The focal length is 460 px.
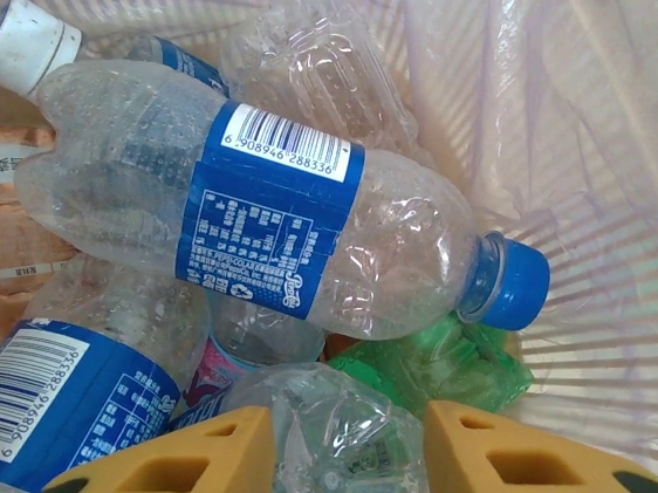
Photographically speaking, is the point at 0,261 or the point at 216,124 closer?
the point at 216,124

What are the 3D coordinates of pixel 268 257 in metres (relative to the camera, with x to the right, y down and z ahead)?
(-0.017, 0.003, 0.126)

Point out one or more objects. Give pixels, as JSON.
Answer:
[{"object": "crumpled clear bottle", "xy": [335, 471]}]

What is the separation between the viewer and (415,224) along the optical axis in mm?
133

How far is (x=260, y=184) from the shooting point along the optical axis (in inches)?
4.76

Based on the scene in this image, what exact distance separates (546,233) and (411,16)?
0.323 ft

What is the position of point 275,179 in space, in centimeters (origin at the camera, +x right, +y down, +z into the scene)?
(-1.4, -1.7, 12.1)

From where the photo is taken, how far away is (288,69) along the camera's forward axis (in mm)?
177

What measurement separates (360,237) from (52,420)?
0.307 feet

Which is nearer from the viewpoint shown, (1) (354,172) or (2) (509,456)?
(2) (509,456)

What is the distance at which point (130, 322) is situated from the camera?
138mm

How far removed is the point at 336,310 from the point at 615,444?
0.094 meters

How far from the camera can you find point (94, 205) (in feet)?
0.430

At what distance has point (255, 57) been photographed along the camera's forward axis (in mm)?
182

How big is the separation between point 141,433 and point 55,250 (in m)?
0.075

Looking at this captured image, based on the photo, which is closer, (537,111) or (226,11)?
(537,111)

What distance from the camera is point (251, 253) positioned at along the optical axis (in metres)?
0.127

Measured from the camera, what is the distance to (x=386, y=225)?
13.0 centimetres
